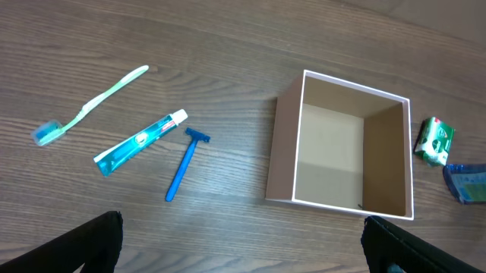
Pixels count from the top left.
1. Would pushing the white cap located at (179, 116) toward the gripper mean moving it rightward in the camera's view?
Yes
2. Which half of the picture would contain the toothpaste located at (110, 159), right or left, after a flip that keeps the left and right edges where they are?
Left
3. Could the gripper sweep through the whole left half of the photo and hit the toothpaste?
Yes
